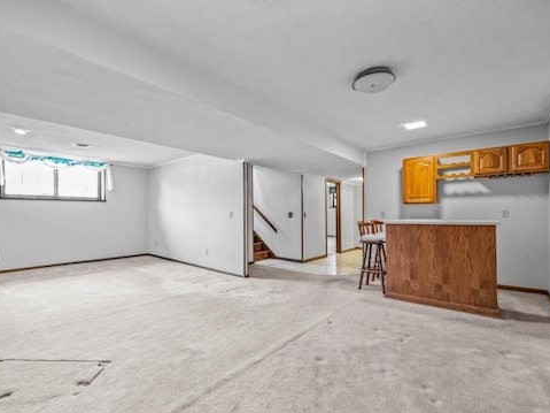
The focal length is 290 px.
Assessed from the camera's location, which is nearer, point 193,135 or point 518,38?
point 518,38

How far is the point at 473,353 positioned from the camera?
247 centimetres

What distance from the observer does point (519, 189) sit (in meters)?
4.61

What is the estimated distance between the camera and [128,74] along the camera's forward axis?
2.04m

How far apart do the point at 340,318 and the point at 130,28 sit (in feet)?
10.6

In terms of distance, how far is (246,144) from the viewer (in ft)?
13.4

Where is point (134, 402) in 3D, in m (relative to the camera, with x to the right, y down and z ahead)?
(-0.86, 1.18, 1.62)

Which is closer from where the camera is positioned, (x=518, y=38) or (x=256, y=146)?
(x=518, y=38)

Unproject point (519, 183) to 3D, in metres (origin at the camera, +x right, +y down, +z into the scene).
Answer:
(3.48, -0.32, 4.60)

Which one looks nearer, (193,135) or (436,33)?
(436,33)

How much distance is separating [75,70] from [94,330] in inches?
91.2

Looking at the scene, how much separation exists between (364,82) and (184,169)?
4817mm

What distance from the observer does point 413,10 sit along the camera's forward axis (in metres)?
2.02

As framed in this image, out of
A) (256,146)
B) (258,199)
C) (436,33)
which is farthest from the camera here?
(258,199)

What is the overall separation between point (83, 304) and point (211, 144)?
2.70 metres

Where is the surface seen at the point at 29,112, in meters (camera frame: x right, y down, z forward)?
(-2.40, -0.92, 2.59)

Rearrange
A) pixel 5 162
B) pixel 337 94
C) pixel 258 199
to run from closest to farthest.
pixel 337 94
pixel 5 162
pixel 258 199

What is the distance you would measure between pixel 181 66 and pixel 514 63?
290 cm

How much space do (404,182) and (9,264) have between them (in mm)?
7619

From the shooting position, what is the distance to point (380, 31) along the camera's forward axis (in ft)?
7.26

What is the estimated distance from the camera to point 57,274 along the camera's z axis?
5.03 m

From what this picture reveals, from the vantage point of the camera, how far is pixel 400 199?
548cm

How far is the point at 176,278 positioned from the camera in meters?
4.93
